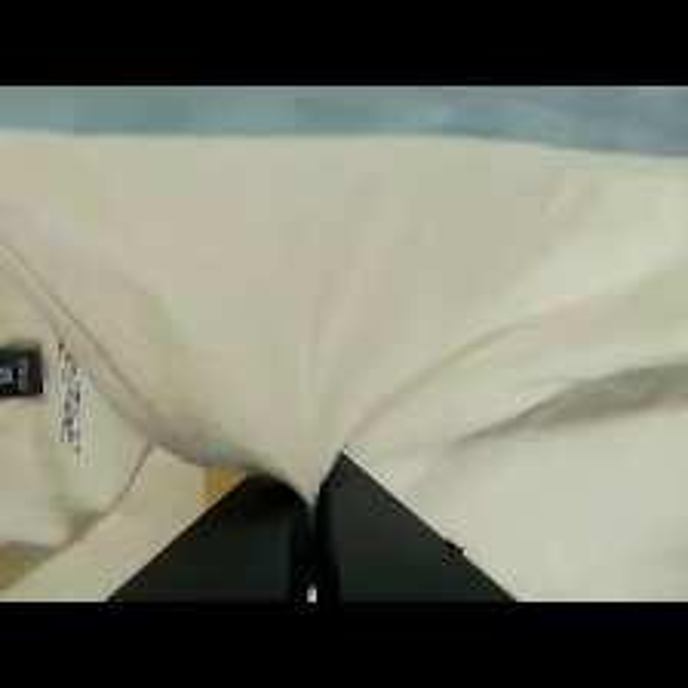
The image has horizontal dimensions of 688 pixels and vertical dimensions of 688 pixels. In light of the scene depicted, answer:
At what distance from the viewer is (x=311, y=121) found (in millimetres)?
263

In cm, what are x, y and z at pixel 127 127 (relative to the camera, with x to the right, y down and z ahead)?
(-6.0, -7.1, 22.8)

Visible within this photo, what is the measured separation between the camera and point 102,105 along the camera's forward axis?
222 millimetres

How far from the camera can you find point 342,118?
26.9cm

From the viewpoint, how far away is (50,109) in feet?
0.70

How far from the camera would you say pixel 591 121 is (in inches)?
13.66

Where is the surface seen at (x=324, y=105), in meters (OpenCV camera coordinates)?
(0.001, -0.090, 0.264)

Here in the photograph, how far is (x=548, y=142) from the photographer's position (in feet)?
1.09

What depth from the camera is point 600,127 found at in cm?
35.1

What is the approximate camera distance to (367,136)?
0.912 ft

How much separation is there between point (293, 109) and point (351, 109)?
0.99 inches

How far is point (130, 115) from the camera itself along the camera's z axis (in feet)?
0.75

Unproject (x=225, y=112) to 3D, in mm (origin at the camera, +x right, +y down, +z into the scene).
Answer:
(-31, -81, 244)
